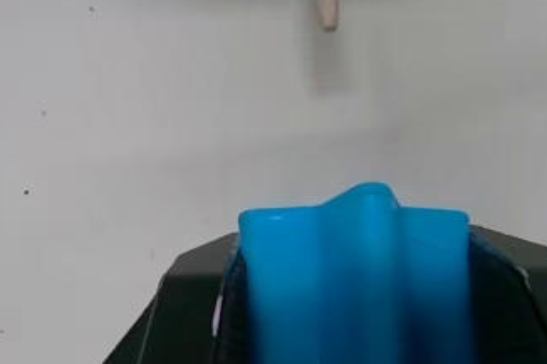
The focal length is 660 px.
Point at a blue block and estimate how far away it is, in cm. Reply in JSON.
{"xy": [361, 303], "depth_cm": 8.3}
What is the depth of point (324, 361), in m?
0.08
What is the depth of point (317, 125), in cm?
12.0
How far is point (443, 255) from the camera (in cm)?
8.7
